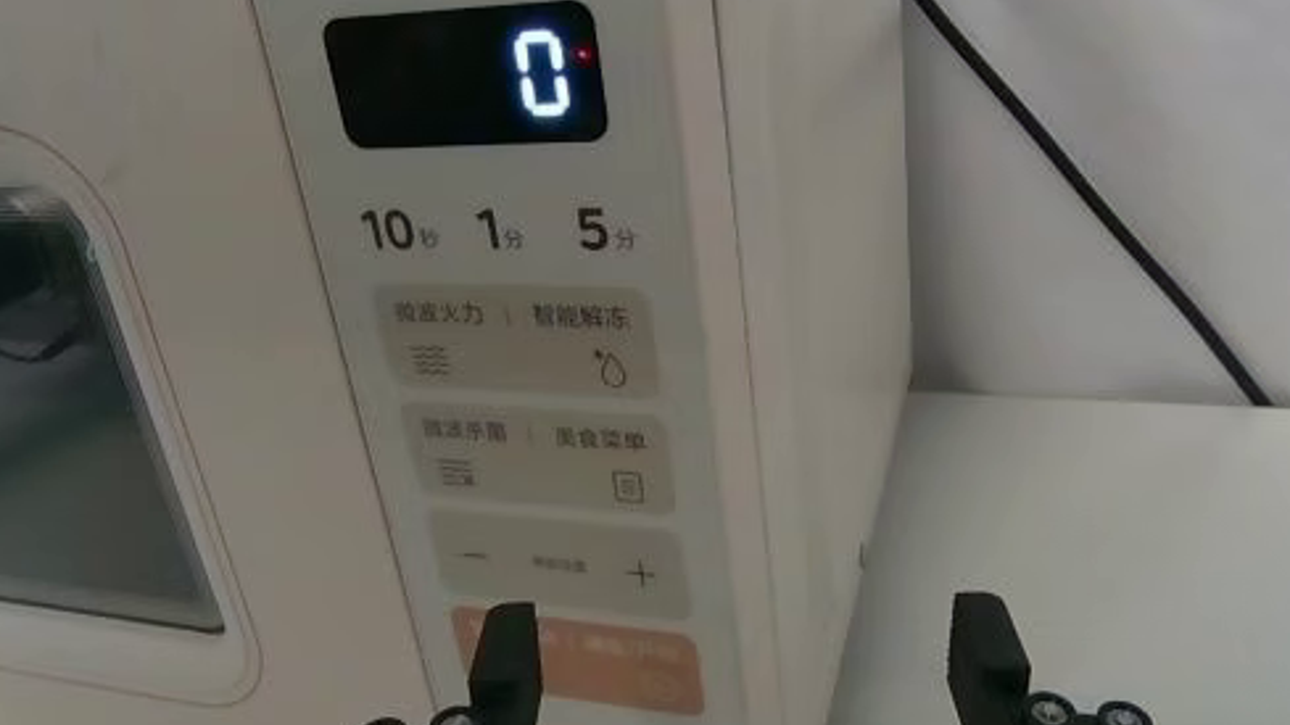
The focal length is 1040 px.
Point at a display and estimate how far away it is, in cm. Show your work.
Location: (465, 77)
Edges: (460, 8), (471, 147)
Apparent span = sqrt((471 - 460)^2 + (147 - 8)^2) = 139 px
Actual span ≈ 2.4 cm
Distance = focal length * actual span / apparent span = 1040 * 2.4 / 139 = 18.0 cm
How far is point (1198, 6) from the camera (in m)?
0.40
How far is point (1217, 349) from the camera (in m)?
0.46
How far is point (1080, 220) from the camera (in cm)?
46.1
